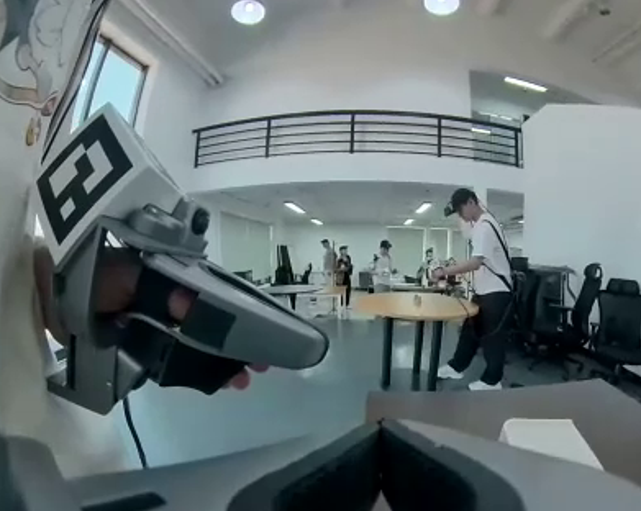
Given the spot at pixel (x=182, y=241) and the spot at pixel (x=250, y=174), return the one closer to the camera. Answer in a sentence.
The spot at pixel (x=182, y=241) is closest.

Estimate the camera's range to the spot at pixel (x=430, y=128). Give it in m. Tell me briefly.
3.44 meters or so.

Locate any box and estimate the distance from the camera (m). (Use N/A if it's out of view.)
(x=553, y=439), 0.21 meters

